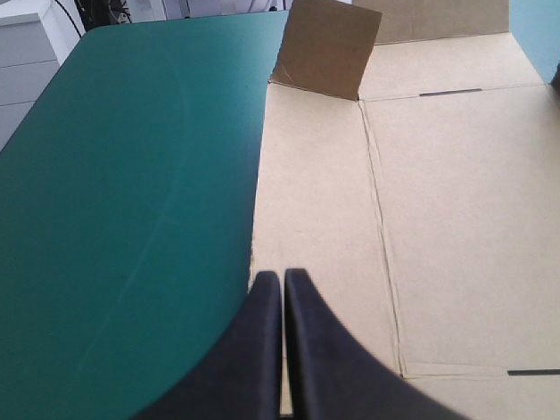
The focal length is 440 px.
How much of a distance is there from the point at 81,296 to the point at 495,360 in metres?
0.277

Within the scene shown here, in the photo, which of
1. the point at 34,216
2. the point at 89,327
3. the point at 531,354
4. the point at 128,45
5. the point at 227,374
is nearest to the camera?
the point at 227,374

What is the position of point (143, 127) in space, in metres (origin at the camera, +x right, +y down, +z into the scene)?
(-0.153, -0.092, 0.488)

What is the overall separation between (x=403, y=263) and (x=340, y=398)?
0.772 feet

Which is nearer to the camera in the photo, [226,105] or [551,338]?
[551,338]

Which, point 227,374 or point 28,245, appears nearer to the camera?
point 227,374

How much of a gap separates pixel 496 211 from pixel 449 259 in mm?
57

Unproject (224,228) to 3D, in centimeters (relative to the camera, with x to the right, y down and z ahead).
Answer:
(-4.7, 1.6, 37.1)

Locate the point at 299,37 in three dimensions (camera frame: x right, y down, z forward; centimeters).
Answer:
(1.6, -14.0, 35.3)

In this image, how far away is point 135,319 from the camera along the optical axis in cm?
31.5

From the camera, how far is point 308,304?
0.096 meters

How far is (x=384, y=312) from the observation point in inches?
10.52

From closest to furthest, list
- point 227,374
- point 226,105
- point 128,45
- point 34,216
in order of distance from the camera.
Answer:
point 227,374 → point 34,216 → point 226,105 → point 128,45

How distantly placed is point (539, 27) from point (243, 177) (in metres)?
0.478

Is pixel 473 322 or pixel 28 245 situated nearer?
pixel 473 322

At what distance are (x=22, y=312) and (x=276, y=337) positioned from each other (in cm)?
30.3

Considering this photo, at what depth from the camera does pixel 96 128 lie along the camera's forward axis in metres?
0.493

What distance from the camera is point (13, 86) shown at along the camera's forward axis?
129.5 centimetres

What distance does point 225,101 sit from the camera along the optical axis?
51.7 cm

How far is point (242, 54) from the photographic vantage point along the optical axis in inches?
23.73

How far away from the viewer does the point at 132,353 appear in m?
0.297

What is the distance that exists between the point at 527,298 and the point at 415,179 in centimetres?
10.8

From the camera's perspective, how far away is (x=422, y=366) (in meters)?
0.251
